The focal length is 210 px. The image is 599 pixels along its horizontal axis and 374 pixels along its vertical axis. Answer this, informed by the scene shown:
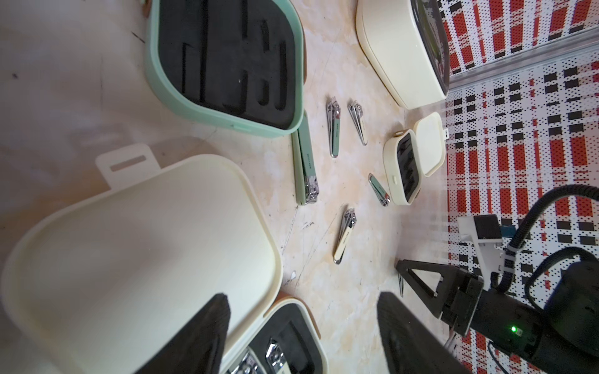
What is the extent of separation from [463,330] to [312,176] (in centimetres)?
26.1

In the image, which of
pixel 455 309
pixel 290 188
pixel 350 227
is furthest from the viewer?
pixel 455 309

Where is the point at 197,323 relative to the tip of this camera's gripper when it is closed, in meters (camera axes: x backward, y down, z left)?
(0.022, -0.005, 0.036)

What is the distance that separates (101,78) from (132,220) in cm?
6.8

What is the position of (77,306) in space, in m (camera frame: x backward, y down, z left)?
(-0.095, 0.051, 0.101)

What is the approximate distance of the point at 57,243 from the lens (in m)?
0.09

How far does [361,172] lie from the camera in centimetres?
28.0

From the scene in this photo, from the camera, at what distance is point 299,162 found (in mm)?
188

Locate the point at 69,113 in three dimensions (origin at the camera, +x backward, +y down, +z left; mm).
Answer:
(-95, -31, 105)

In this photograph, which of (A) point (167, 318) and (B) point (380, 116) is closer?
(A) point (167, 318)

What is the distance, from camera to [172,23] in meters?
0.11

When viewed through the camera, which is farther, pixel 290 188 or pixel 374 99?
pixel 374 99

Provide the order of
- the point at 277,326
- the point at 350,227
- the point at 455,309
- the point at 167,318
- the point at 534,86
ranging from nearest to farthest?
the point at 167,318 → the point at 277,326 → the point at 350,227 → the point at 455,309 → the point at 534,86

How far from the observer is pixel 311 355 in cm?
17.7

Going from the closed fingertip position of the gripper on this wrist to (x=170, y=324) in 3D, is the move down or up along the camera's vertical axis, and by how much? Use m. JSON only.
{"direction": "down", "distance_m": 0.024}

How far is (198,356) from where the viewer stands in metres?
0.07

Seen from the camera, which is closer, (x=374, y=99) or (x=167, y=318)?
(x=167, y=318)

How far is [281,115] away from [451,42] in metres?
0.69

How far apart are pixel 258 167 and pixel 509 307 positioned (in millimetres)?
331

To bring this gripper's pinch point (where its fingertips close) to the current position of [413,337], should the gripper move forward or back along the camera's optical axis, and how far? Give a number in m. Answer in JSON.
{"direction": "back", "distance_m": 0.029}

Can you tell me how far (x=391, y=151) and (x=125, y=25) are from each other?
31.6cm

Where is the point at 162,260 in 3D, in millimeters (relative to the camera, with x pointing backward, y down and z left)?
(-118, 40, 78)

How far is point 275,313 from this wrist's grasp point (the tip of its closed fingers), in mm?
68

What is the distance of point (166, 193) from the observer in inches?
4.75

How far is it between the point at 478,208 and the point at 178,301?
807 millimetres

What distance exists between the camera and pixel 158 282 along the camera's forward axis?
116mm

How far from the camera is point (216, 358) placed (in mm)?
83
